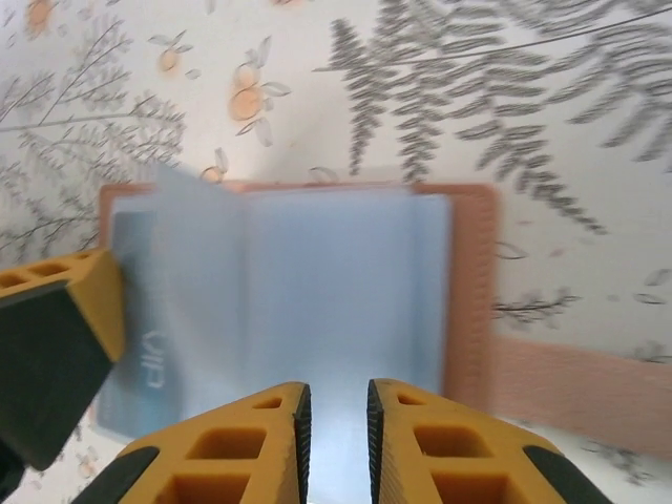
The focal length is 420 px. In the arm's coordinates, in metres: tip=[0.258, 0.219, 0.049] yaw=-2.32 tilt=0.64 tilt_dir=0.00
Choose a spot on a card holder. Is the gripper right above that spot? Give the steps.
Card holder: at (347, 284)
Where the gripper would land: (387, 365)
Gap right in the picture ≈ -0.012 m
Gap up in the picture ≈ 0.024 m
Picture right, in the arm's axes = (cos(yaw), sin(yaw)) = (cos(-2.32), sin(-2.32)) = (-0.681, -0.732)
Picture up, in the arm's axes = (-sin(yaw), cos(yaw)) = (0.732, -0.681)
Move = gap right × picture right + gap up × picture up = -0.012 × (-0.681, -0.732) + 0.024 × (0.732, -0.681) = (0.026, -0.008) m
Target = tip + move = (0.258, 0.219) + (0.026, -0.008) = (0.284, 0.211) m
Length of the move = √(0.026² + (-0.008)²) = 0.027 m
Lined up (within 0.02 m)? 0.027 ≥ 0.02, so no
